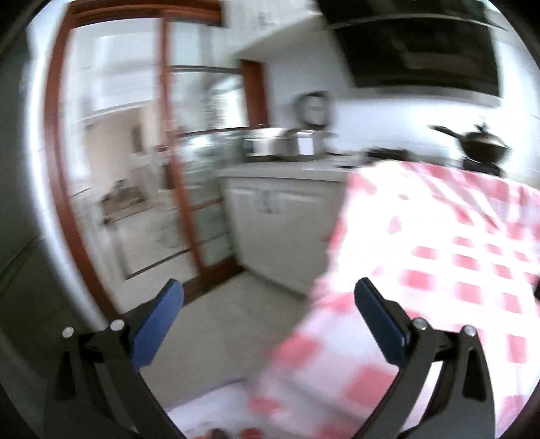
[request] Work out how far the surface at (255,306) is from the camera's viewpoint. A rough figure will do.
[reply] 1.24m
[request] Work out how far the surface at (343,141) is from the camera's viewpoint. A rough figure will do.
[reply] 1.18m
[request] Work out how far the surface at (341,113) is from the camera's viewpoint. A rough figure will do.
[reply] 1.11m
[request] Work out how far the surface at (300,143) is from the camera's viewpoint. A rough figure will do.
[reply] 1.06m
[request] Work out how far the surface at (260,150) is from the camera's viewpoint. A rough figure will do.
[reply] 1.29m
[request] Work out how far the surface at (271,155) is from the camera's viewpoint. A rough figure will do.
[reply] 1.26m
